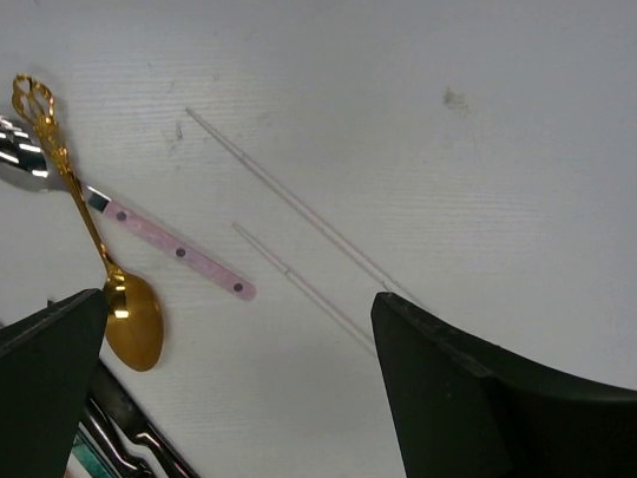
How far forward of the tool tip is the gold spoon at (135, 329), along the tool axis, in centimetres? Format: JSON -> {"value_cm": 6.7}
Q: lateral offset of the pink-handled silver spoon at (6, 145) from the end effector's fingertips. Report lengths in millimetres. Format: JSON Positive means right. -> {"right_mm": -151}
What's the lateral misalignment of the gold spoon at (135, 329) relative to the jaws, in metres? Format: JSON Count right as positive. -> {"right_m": -0.073}
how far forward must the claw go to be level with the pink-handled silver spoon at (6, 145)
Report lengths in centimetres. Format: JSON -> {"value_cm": 14.8}
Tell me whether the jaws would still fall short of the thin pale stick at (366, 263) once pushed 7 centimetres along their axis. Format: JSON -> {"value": true}
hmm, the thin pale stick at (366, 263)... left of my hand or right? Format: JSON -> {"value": "right"}
